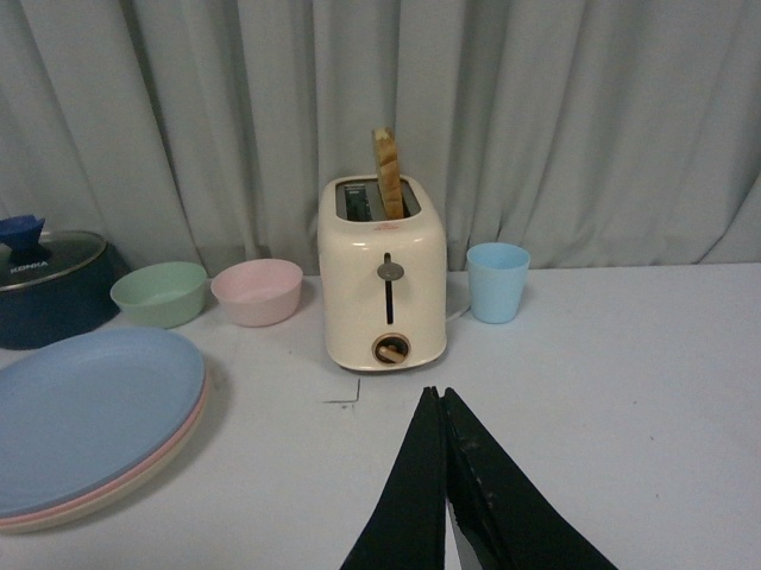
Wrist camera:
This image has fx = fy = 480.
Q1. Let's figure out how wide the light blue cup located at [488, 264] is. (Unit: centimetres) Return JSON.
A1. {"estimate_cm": 6.7}

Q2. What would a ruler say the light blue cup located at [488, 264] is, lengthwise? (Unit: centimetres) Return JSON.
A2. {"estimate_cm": 10.5}

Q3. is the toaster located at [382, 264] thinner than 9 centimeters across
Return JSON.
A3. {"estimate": false}

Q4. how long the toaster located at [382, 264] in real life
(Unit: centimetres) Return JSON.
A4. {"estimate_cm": 19.6}

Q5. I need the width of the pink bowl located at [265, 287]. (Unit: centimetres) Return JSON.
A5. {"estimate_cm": 11.3}

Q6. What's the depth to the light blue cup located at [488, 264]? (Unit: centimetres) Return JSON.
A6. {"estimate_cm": 61.6}

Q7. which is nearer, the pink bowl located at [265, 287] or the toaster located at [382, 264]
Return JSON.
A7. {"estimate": "toaster"}

